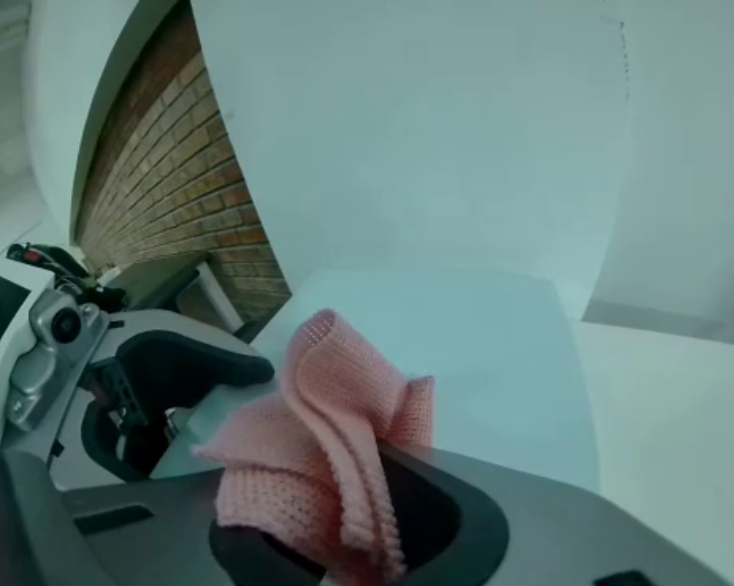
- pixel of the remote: Can't see any remote
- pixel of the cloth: (322, 434)
